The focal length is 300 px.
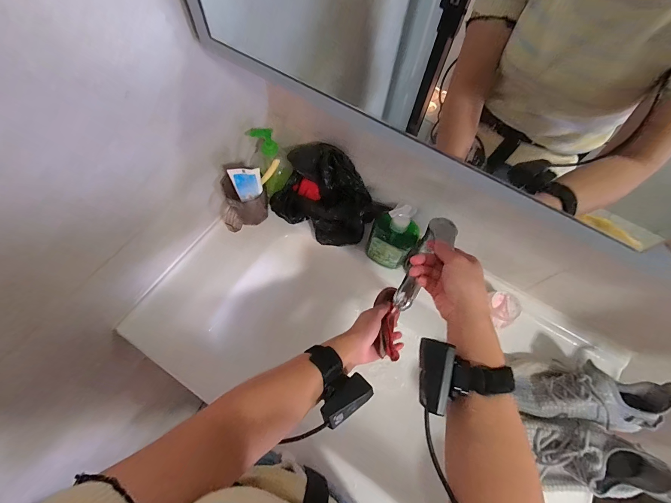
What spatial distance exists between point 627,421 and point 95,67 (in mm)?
849

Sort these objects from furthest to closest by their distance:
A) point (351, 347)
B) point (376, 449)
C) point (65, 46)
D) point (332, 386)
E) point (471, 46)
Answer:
point (376, 449)
point (471, 46)
point (351, 347)
point (332, 386)
point (65, 46)

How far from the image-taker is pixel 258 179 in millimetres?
527

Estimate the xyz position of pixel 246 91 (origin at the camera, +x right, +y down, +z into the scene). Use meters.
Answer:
(-0.147, -0.266, 0.500)

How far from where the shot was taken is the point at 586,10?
16.50 inches

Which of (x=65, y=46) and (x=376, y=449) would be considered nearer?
(x=65, y=46)

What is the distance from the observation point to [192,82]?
415 mm

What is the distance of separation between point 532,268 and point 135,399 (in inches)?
31.88

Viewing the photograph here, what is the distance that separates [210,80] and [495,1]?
47.5 cm

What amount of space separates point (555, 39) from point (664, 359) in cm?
54.1

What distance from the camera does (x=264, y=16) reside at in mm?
462

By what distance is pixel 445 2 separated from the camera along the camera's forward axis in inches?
31.91

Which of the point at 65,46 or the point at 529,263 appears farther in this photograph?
the point at 529,263

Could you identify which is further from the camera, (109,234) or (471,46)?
(471,46)

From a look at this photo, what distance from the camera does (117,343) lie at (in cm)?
54.8

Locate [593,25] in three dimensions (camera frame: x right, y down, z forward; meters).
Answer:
(0.363, -0.319, 0.423)

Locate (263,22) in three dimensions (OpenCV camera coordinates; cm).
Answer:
(-11.2, -35.6, 46.7)

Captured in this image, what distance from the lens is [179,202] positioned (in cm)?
51.2

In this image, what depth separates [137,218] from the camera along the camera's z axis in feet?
1.500

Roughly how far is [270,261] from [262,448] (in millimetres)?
365

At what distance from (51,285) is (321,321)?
46.3 cm

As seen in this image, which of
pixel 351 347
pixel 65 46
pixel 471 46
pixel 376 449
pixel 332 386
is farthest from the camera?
pixel 376 449

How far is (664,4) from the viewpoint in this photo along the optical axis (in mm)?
383
